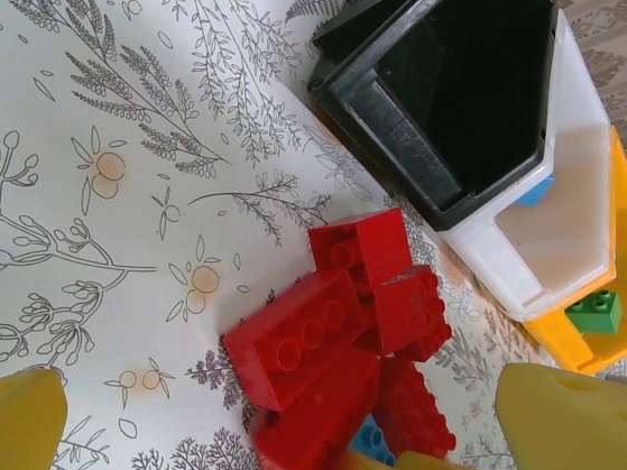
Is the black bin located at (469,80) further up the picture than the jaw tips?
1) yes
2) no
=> 1) yes
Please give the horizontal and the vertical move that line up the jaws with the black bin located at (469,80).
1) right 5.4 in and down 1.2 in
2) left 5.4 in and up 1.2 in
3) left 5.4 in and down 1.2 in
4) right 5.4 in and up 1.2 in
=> 4) right 5.4 in and up 1.2 in
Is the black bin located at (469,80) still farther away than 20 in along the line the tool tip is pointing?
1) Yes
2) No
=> 2) No
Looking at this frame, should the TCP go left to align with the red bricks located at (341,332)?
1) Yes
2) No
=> 2) No
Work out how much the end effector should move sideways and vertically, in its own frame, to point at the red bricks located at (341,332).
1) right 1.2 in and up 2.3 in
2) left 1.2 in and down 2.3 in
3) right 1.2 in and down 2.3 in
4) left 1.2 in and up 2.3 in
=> 3) right 1.2 in and down 2.3 in
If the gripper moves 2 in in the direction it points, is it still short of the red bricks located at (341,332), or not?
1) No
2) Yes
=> 2) Yes
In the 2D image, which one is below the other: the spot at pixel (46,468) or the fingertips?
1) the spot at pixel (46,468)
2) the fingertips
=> 1) the spot at pixel (46,468)
